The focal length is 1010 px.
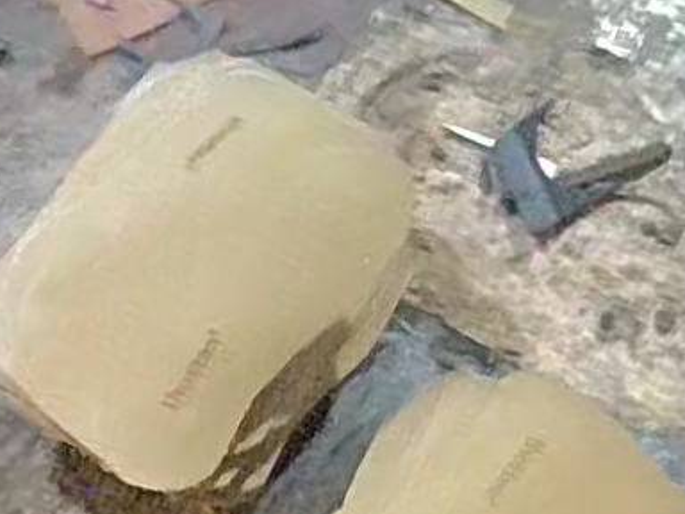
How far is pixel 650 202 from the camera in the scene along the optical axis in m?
0.763

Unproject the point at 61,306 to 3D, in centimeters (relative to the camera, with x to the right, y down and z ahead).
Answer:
(-15.9, 2.8, 57.4)

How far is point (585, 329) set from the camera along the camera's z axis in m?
0.710

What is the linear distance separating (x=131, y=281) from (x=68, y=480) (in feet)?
0.471

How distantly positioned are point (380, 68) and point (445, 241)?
15.8cm

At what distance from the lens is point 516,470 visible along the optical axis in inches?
23.69

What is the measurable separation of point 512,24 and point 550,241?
20.8 centimetres

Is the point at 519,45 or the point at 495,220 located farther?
the point at 519,45

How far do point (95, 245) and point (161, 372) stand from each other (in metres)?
0.085

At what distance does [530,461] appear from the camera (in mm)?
603

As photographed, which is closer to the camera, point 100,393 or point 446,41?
point 100,393

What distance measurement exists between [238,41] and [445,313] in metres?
0.297

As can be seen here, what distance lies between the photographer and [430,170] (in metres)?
0.779

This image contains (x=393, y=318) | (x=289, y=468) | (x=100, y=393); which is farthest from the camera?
(x=393, y=318)

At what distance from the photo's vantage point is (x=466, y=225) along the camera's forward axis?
0.760 meters

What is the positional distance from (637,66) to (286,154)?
1.150ft

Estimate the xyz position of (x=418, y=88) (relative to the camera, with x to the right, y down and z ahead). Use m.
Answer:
(0.061, -0.136, 0.813)

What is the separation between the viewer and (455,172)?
0.779 metres

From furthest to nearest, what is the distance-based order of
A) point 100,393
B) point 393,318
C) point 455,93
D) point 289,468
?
point 455,93 > point 393,318 > point 289,468 > point 100,393

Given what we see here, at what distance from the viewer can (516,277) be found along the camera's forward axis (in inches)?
29.22

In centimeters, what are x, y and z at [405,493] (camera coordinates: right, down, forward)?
(3.7, 14.0, 59.6)

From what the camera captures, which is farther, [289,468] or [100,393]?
[289,468]

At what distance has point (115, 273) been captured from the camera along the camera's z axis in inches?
22.87
